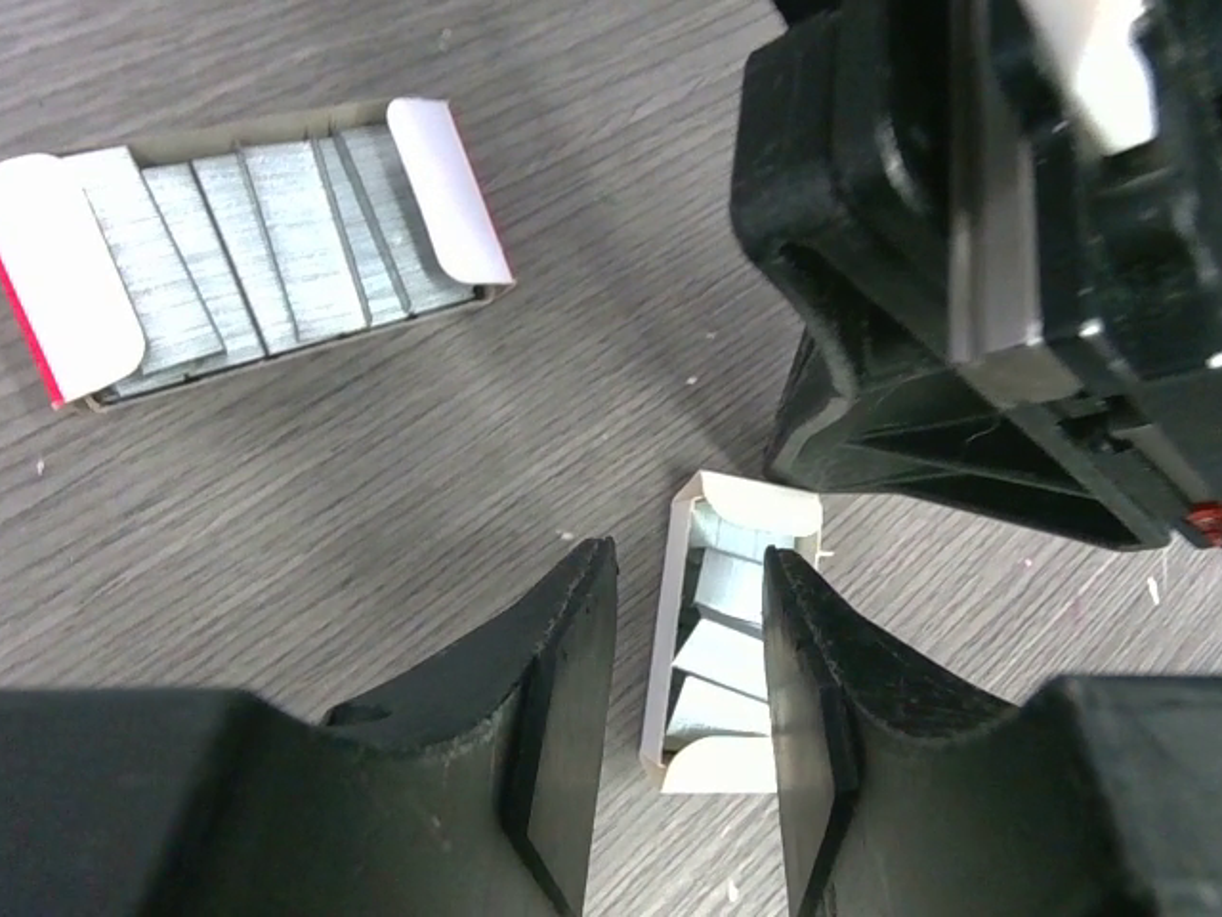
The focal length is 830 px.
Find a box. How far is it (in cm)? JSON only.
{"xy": [737, 516], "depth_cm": 17.1}
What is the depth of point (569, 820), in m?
0.102
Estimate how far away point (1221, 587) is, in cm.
26.4
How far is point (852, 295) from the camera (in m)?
0.088
